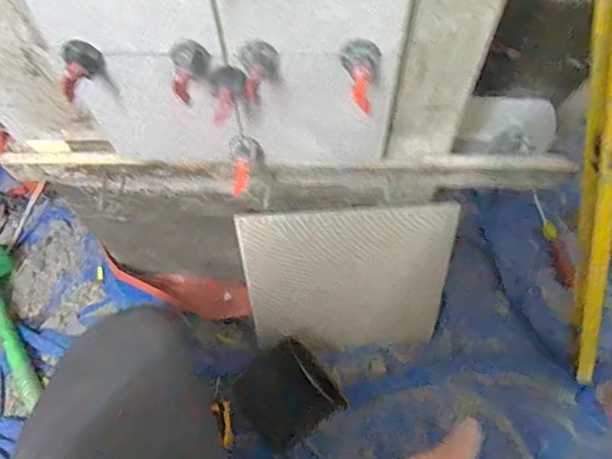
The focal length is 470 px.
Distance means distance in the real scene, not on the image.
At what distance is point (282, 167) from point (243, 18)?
198 millimetres

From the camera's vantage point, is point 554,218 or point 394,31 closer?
point 394,31

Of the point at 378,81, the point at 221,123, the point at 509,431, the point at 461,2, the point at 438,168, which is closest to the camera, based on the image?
the point at 461,2

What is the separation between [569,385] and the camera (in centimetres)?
77.0

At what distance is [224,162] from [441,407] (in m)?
0.553

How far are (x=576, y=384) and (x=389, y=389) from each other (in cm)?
30.4

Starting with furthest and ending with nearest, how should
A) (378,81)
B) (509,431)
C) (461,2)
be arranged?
(509,431)
(378,81)
(461,2)

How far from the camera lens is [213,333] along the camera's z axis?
788 millimetres

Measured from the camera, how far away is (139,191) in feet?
2.023

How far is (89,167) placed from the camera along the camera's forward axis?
0.551 m

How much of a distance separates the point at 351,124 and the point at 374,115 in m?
0.025

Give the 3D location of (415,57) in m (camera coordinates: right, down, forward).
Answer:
(0.098, -0.154, 0.419)

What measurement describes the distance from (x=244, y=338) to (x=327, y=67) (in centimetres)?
51.8

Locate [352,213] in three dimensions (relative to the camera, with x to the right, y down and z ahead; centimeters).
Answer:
(6.2, -2.1, 62.6)

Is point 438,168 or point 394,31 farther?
point 438,168

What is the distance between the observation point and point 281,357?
78.9cm

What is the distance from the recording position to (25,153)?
0.540 m

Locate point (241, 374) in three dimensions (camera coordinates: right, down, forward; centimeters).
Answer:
(-10.9, 24.2, 78.4)

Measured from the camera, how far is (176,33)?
384 millimetres

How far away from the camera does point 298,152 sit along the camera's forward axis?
517mm

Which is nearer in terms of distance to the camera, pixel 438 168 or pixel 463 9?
pixel 463 9

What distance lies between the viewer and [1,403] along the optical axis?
2.531ft

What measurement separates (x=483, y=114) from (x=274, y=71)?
2.211ft
